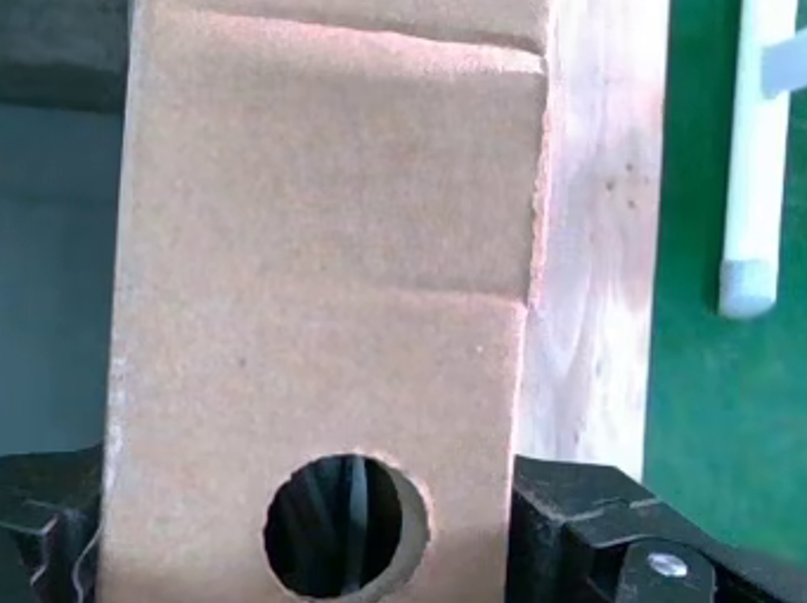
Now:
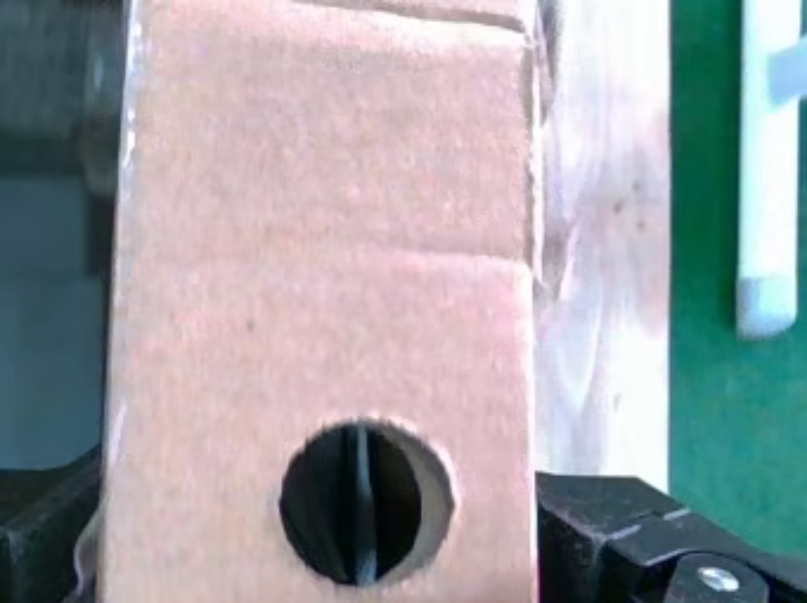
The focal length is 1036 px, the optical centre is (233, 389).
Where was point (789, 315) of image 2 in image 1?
[769, 299]
